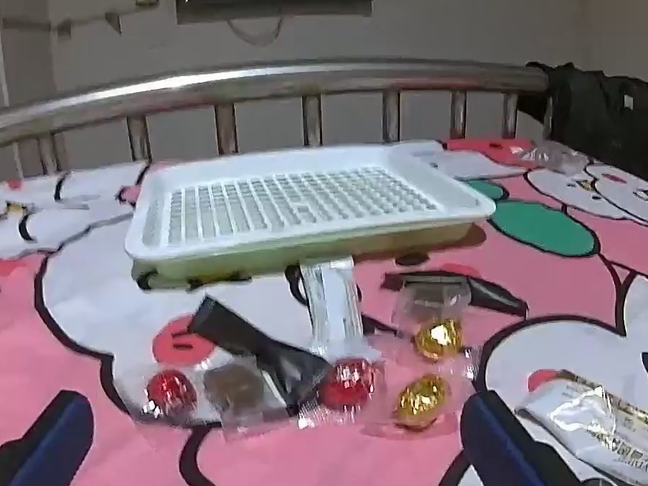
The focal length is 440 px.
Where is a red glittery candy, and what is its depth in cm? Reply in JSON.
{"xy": [348, 385], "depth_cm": 21.0}
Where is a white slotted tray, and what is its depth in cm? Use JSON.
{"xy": [265, 210], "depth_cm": 43.4}
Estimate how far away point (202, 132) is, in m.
1.62
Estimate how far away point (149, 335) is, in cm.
28.0
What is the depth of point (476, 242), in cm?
37.4
